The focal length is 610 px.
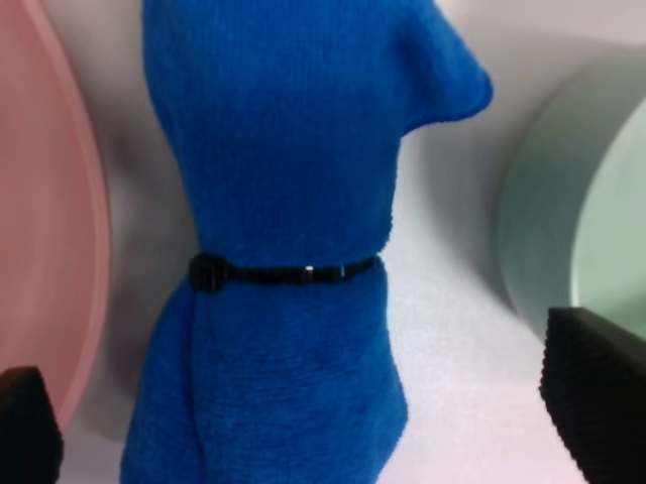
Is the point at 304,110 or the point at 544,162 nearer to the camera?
the point at 304,110

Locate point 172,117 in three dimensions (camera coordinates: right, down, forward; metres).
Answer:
(-0.031, -0.027, 0.128)

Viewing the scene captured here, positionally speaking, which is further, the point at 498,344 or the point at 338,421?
the point at 498,344

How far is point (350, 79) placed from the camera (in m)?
0.125

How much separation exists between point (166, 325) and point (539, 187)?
0.377ft

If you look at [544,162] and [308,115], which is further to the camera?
[544,162]

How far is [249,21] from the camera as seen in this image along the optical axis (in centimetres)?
11.8

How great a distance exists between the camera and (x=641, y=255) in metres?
0.204

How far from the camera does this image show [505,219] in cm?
19.7

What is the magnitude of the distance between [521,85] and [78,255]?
14.5cm

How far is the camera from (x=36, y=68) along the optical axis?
0.171 metres

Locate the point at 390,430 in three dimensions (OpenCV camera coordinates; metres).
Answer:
(0.018, 0.046, 0.154)

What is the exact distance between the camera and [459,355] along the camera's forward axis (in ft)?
0.683

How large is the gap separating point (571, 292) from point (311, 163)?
8.8 cm

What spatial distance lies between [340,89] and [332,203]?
0.024 meters

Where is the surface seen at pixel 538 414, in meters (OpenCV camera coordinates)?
(0.077, 0.060, 0.216)

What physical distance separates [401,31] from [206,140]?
48 millimetres

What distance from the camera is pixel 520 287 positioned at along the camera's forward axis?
0.195 meters

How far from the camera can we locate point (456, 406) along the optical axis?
21.2 centimetres

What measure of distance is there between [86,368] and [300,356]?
81 millimetres

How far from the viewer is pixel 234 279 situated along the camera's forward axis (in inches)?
5.30
